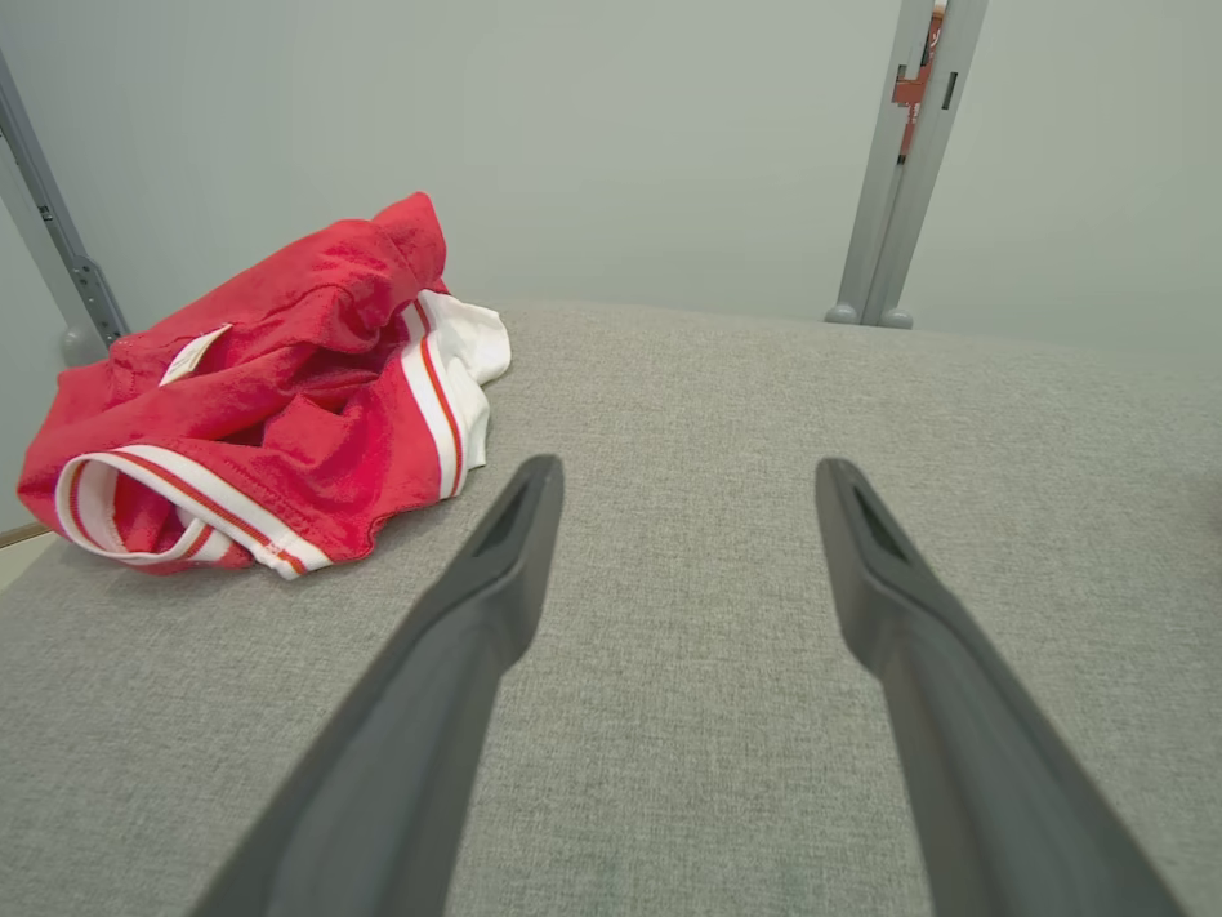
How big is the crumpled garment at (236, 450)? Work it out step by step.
Physical span ≈ 21.4 cm
Edge pixels: (74, 542), (490, 309)
Span in pixels = √((490 − 74)² + (542 − 309)²) = 477 px
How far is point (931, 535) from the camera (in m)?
0.26
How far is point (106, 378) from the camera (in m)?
0.30
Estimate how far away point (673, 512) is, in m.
0.27
